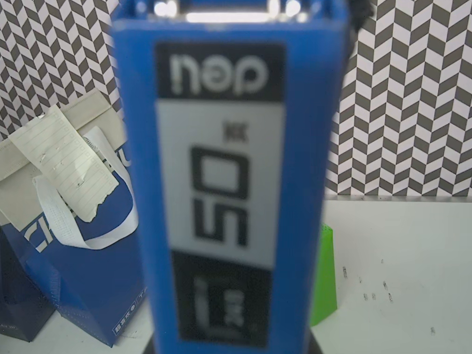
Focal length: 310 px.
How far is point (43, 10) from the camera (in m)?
0.593
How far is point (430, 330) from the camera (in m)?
0.375
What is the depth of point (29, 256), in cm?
36.7
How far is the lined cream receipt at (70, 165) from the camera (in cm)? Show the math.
True span ≈ 13.4 cm
Opposite edges: (31, 120), (102, 201)
Span in the image = √((102 − 31)² + (201 − 120)²) = 108 px
Depth = focal length × true span ÷ span in the image = 310 × 13.4 ÷ 108 = 38.5 cm
